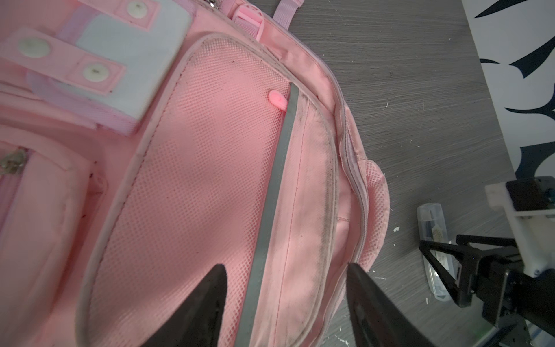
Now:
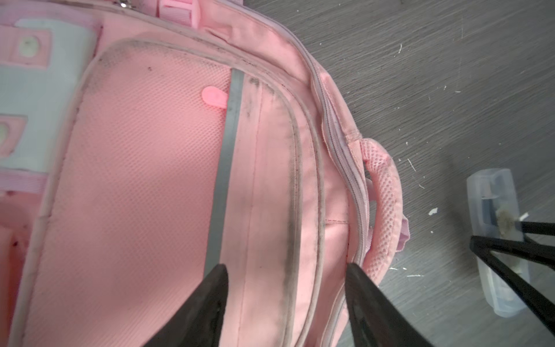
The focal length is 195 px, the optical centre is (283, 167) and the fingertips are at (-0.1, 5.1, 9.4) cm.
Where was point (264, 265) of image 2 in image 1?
[304, 234]
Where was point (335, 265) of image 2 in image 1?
[337, 254]
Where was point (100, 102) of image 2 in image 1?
[197, 75]
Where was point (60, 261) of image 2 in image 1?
[146, 198]
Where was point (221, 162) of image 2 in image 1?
[279, 149]
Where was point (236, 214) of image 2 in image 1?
[286, 190]
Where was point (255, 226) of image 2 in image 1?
[299, 204]
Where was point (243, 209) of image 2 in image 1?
[291, 188]
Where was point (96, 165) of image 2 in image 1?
[188, 124]
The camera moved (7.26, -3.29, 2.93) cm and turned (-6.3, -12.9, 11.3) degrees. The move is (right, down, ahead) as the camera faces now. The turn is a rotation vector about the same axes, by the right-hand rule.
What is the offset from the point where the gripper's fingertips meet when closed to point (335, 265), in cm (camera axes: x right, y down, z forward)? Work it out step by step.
Match in image 1: (337, 254)
Lens distortion: small
Corrected for the turn = (337, 254) rotated by (6.3, 12.9, -11.3) degrees = (400, 220)
Disparity in x = 400 - 335 = 65 px
Pixels from centre = 400 - 283 = 117 px
Depth = (focal length · move right - pixels from centre · move ahead) / disparity = (195 · 7.26 - 117 · 2.93) / 65 = (1415.7 - 342.81) / 65 = 1072.89 / 65 = 16.5 cm
Right of the camera ≈ 4.4 cm
Down from the camera ≈ 7.9 cm
From the fingertips = (right, down, depth) - fingertips = (4.4, 7.9, 16.5) - (-0.1, 5.1, 9.4) = (4.5, 2.8, 7.1) cm
If I closed now, would that point be between the fingertips? no
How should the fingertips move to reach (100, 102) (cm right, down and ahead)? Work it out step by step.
Match in image 1: (197, 75)
Lens distortion: small
Corrected for the turn = (197, 75) rotated by (6.3, 12.9, -11.3) degrees = (225, 71)
Disparity in x = 225 - 100 = 125 px
Pixels from centre = 225 - 283 = -58 px
Depth = (focal length · move right - pixels from centre · move ahead) / disparity = (195 · 7.26 - (-58) · 2.93) / 125 = (1415.7 - (-169.94)) / 125 = 1585.64 / 125 = 12.7 cm
Right of the camera ≈ -12.0 cm
Down from the camera ≈ -3.9 cm
From the fingertips = (right, down, depth) - fingertips = (-12.0, -3.9, 12.7) - (-0.1, 5.1, 9.4) = (-11.9, -9.0, 3.3) cm
If I closed now, would that point be between the fingertips? no
